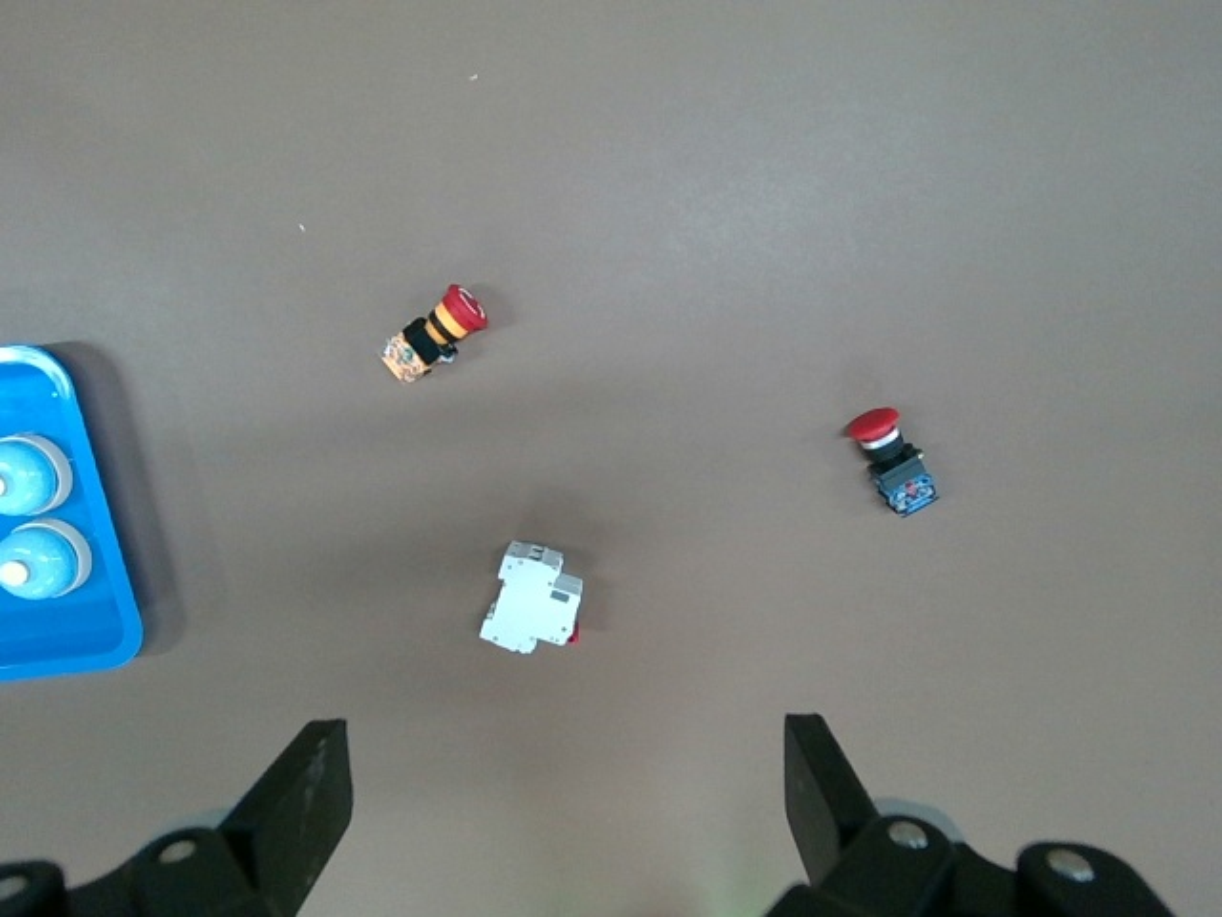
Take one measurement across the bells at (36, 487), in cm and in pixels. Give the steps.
Physical size: about 6.0 cm
Edge pixels: (36, 438), (36, 514)
Size in pixels = 514 - 438 = 76 px
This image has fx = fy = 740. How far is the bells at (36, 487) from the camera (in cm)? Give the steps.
Depth = focal length * physical size / size in pixels = 740 * 6.0 / 76 = 58.4 cm
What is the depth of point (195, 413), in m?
0.580
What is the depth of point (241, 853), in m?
0.111
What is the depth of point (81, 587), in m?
0.610
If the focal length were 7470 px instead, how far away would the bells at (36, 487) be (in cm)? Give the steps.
Depth = focal length * physical size / size in pixels = 7470 * 6.0 / 76 = 589.7 cm
